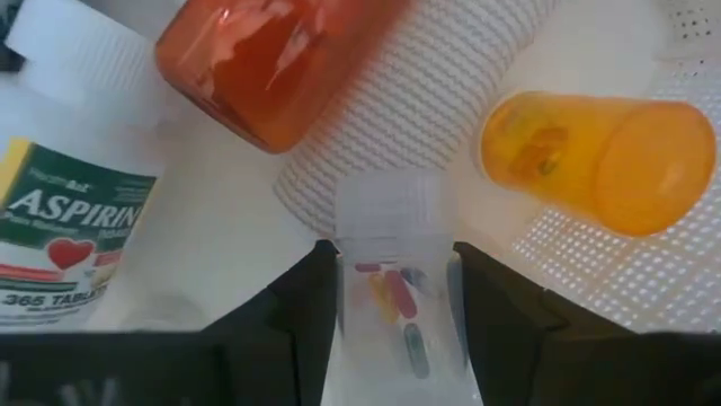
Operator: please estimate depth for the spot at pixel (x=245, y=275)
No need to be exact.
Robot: Approximately 15cm
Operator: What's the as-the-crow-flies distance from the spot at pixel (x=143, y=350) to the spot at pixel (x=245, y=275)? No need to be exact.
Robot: Approximately 12cm
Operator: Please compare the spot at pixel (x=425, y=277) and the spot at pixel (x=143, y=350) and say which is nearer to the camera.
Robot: The spot at pixel (x=143, y=350)
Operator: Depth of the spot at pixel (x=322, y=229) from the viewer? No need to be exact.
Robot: Approximately 13cm
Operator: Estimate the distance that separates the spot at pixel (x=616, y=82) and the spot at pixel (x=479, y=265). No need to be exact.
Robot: Approximately 12cm
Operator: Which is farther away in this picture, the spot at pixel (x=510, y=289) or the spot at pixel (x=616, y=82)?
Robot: The spot at pixel (x=616, y=82)
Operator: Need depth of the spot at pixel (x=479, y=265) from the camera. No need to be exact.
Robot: Approximately 9cm
